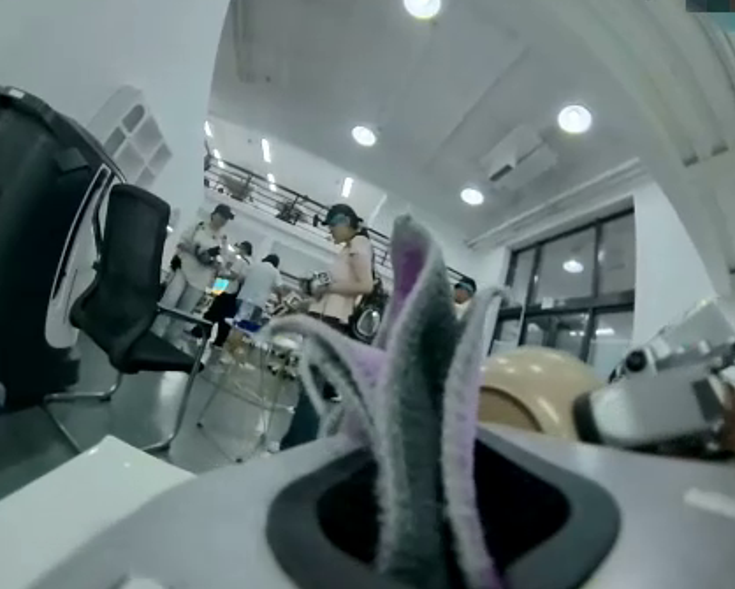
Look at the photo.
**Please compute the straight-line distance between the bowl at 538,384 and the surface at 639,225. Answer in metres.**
About 4.85 m

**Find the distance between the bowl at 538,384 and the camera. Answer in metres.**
About 0.10 m

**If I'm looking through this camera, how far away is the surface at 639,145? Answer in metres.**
About 0.95 m

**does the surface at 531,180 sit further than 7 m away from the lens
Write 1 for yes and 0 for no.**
0

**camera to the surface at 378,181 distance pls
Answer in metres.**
About 6.61 m

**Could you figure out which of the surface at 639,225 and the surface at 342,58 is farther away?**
The surface at 342,58

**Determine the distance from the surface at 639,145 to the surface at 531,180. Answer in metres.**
About 4.74 m

